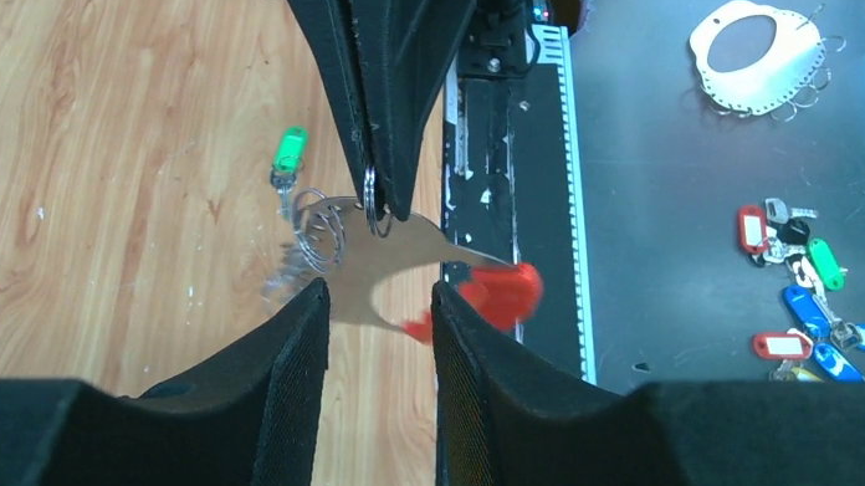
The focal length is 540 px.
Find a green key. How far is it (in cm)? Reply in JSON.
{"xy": [820, 255], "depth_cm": 48.9}
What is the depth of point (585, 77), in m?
0.549
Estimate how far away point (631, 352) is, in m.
0.457
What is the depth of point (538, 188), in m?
0.502
